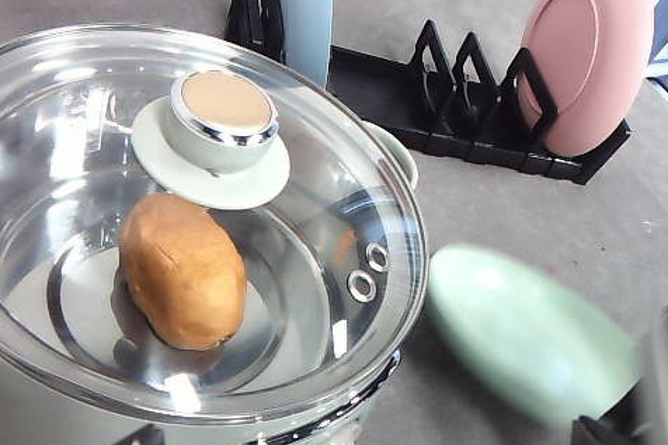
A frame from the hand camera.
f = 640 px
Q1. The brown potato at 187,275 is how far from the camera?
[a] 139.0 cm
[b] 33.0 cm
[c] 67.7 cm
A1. b

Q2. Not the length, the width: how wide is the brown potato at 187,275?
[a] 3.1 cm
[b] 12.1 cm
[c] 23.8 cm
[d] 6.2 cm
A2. d

